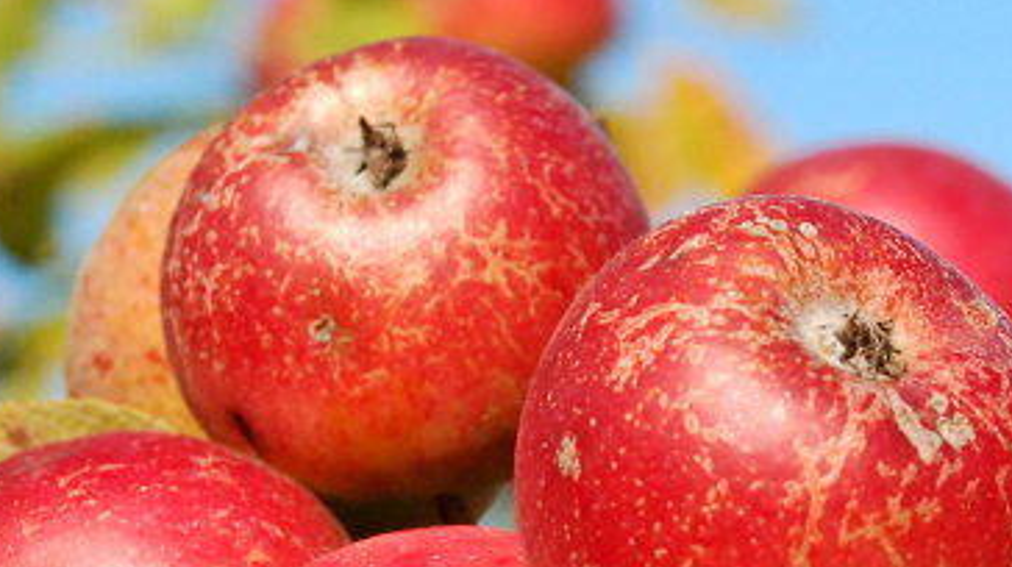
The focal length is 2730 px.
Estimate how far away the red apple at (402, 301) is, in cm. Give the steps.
Edge pixels: (500, 53), (270, 466)
Physical size ≈ 5.2 cm
Size in the image = √((500 - 270)² + (466 - 53)²) = 473 px
Depth = focal length · physical size / size in the image = 2730 · 5.2 / 473 = 30.0 cm
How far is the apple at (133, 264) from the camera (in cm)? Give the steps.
Edge pixels: (200, 133), (186, 433)
Physical size ≈ 3.9 cm
Size in the image = √((200 - 186)² + (433 - 133)²) = 300 px
Depth = focal length · physical size / size in the image = 2730 · 3.9 / 300 = 35.5 cm
